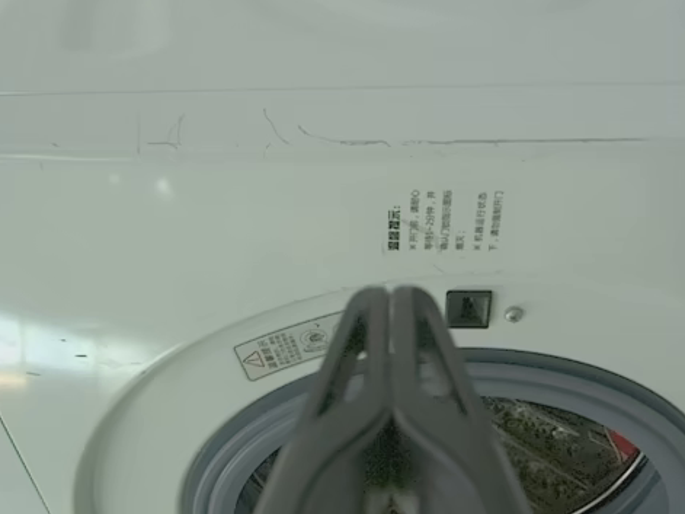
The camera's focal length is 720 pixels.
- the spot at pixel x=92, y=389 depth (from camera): 365 millimeters.
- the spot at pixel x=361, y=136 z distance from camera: 278 millimeters.
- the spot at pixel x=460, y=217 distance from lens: 290 millimeters.
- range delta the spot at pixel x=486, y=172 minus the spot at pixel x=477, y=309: -67 millimeters.
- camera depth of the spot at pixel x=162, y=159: 282 millimeters.
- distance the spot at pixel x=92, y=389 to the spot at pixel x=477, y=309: 196 millimeters.
